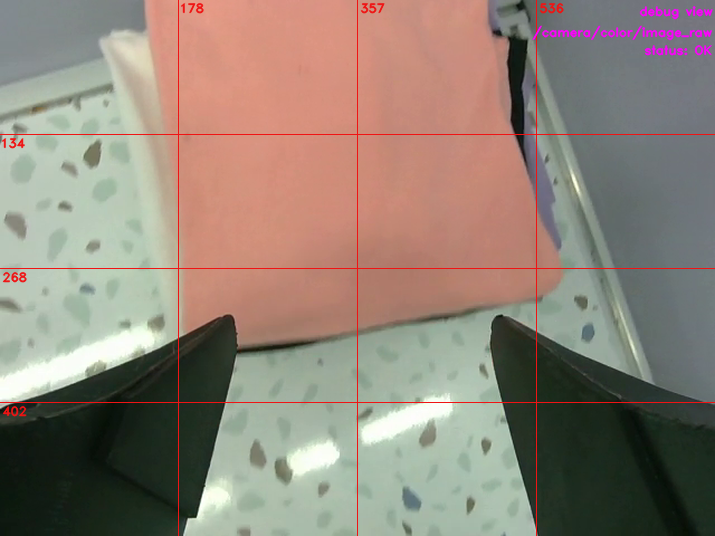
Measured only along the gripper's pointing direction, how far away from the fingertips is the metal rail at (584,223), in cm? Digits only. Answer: 20.3
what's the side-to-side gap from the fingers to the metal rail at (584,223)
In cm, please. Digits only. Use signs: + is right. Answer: 19.6
